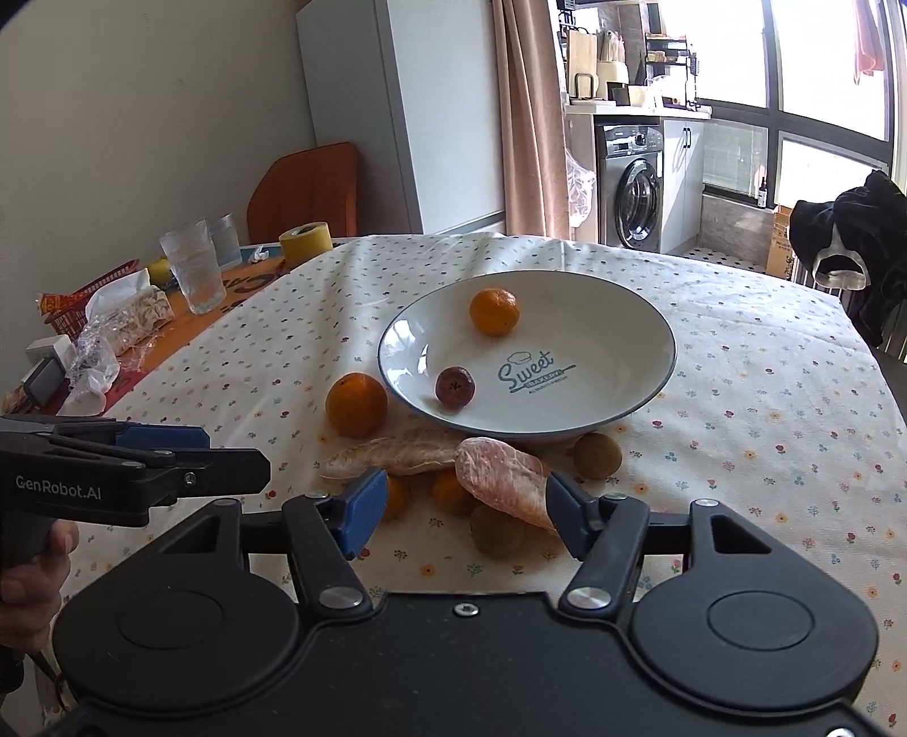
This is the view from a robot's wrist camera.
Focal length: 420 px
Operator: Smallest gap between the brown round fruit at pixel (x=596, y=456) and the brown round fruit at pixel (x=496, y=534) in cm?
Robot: 5.2
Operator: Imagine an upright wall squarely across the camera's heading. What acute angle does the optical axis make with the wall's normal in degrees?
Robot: 35
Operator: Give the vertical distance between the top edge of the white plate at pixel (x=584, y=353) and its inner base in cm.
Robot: 3.3
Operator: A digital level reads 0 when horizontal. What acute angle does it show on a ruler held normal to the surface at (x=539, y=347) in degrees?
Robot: 86
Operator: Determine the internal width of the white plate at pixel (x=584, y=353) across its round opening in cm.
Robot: 19.9
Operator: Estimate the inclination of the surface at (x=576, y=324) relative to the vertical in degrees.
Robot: 62
